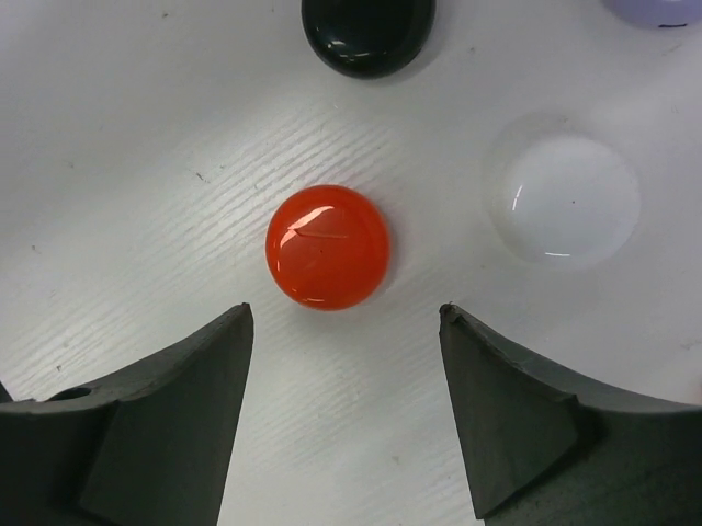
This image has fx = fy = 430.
Is point (283, 502) nearer than 4 inches to the camera or not? Write 1 for yes and 0 for no.
=> 0
I'd like the distance from the camera to point (611, 401).
=> about 2.6 inches
What's the z-distance of point (473, 84) from the camera?
=> about 6.4 inches
Which is farther out, point (479, 473) or point (386, 450)?
=> point (386, 450)
Note to self: check how much farther point (374, 153) is from the camera than point (467, 395).
=> about 2.2 inches
Based on this photo, what's the distance between point (467, 395) and point (283, 502)?
=> about 4.9 inches
